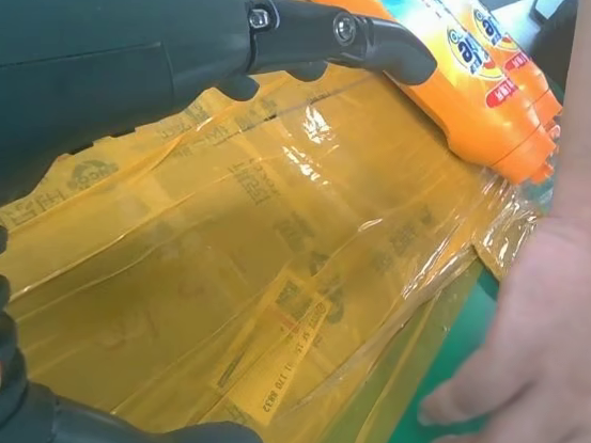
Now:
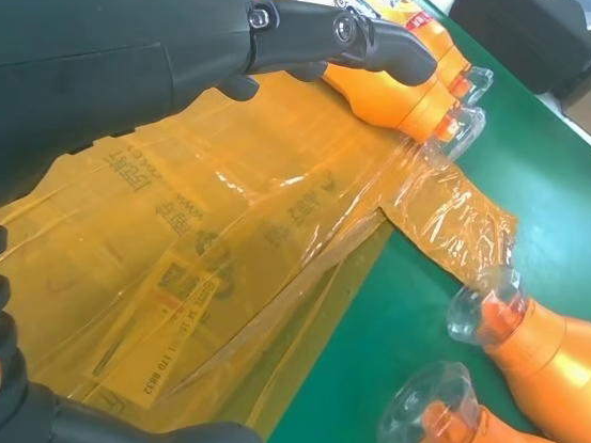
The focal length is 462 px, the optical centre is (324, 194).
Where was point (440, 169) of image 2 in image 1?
[526, 212]
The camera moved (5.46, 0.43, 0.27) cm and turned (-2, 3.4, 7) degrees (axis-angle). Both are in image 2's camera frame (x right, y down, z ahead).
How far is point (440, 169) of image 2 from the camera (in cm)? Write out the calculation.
Match in image 1: (526, 212)
Lens distortion: small
Corrected for the turn = (526, 212) rotated by (2, -3.4, -7) degrees = (494, 173)
Parallax in x = 494 - 440 = 54 px
Pixels from centre = 494 - 324 = 170 px
Depth = (focal length * move right - pixels from centre * move ahead) / parallax = (462 * 5.46 - 170 * 0.27) / 54 = (2522.52 - 45.9) / 54 = 2476.62 / 54 = 45.9 cm
